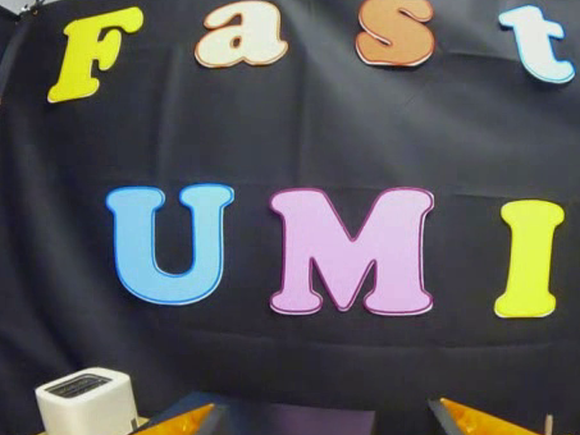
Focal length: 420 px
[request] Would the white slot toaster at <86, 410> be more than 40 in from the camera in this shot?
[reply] No
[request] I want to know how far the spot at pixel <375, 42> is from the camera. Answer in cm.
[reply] 100.9 cm
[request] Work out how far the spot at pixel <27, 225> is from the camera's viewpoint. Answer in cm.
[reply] 102.4 cm
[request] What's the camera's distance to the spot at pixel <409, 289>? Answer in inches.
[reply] 36.2 in
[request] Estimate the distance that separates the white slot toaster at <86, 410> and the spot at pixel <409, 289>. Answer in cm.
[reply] 74.8 cm
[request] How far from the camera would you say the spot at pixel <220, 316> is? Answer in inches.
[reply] 37.8 in
